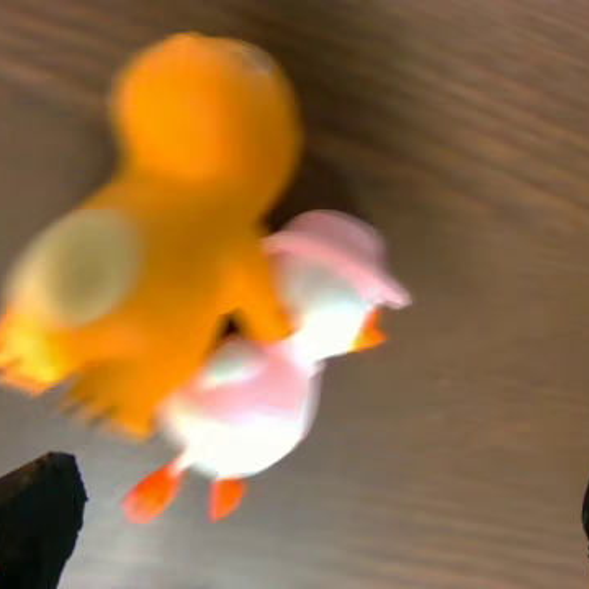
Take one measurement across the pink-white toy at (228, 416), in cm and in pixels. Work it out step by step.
True span: about 15.1 cm
Edge pixels: (151, 520), (370, 228)
Span in the image = sqrt((370 - 151)^2 + (520 - 228)^2) = 365 px
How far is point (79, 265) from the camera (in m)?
0.153
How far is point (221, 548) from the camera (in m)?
0.227
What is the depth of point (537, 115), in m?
0.276
